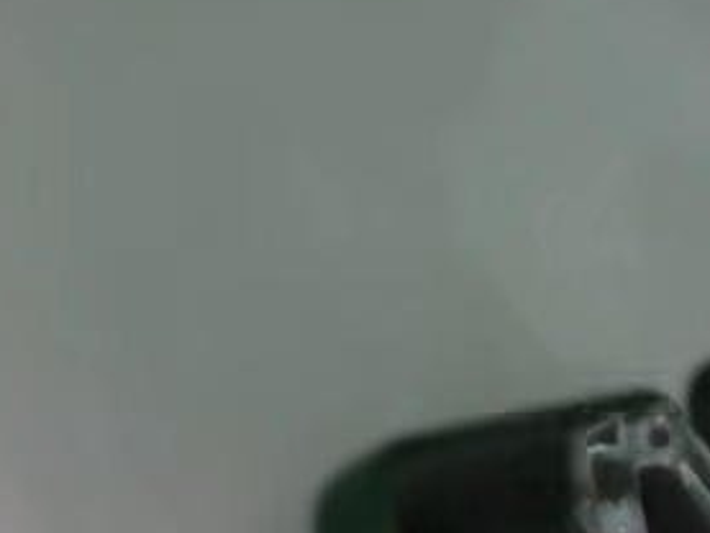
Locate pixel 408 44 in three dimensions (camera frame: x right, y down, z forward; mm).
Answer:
(10, -39, 273)

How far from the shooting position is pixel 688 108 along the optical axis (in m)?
0.31

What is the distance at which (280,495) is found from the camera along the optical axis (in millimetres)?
221

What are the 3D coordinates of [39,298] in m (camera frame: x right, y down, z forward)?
(-0.043, 0.004, 0.214)

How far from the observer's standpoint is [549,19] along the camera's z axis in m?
0.30

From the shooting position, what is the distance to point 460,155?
26.8 centimetres

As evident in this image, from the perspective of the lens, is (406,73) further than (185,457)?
Yes

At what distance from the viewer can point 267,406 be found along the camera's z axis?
8.91 inches

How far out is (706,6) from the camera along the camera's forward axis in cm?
32.6

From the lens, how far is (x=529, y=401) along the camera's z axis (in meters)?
0.25

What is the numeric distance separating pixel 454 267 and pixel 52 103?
0.236 feet

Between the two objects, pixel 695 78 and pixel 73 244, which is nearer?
pixel 73 244

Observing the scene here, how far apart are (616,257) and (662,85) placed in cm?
4.6

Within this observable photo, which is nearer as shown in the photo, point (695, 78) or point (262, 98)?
point (262, 98)

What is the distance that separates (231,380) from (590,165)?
93 millimetres

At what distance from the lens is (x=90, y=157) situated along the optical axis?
0.23 metres

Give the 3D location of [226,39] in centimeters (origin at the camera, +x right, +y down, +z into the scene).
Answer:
(-2.1, -3.7, 25.1)

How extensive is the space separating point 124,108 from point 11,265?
0.111 ft

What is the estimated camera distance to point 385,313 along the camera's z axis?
24.5 cm

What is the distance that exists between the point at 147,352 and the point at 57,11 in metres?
0.06

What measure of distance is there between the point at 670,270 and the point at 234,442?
10.1cm
